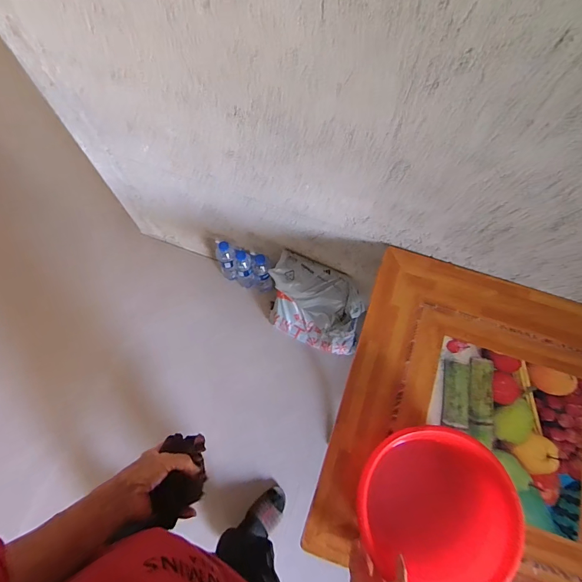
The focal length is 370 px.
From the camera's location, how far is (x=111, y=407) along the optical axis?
52.84 inches

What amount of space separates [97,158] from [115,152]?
9.1cm

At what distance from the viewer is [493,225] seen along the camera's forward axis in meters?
0.735

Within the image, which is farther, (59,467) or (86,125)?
(59,467)

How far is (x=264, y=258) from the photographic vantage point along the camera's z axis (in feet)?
3.937

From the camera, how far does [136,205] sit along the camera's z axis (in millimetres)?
1251

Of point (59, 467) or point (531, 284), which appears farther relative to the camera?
point (59, 467)

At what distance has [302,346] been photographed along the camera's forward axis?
1.354 m

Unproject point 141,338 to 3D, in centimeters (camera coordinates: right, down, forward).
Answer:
(-60.9, 19.3, 151.2)

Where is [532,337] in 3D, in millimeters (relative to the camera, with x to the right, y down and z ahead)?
(551, 105, 844)

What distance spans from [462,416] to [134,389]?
3.701 feet

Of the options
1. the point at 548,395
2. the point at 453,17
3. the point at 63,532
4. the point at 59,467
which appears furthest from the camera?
the point at 59,467

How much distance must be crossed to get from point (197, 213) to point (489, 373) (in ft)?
2.973

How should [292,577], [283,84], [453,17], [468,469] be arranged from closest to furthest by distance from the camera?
1. [453,17]
2. [283,84]
3. [468,469]
4. [292,577]

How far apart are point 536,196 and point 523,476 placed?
550mm

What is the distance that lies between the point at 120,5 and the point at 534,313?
3.280 feet

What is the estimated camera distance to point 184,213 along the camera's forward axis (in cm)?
119.7

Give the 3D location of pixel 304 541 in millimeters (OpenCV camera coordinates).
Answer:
(26, 477, 705)

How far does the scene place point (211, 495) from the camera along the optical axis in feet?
3.692

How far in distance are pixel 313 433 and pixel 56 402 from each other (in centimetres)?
92.9

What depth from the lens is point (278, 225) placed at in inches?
40.49

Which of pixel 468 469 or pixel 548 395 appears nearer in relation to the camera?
pixel 468 469

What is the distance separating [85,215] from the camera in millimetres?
1977
